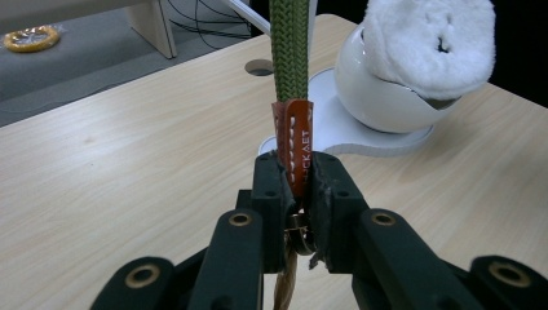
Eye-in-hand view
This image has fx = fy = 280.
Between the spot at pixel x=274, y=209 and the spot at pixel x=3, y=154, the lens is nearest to the spot at pixel x=274, y=209.
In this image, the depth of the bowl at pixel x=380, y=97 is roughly 26 cm.
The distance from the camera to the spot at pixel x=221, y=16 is 193 cm.
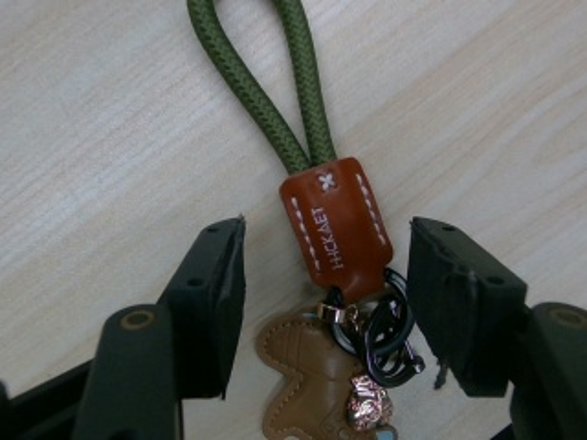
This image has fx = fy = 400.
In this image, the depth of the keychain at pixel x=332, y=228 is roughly 11 cm.
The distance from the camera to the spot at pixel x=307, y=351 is 12 cm.
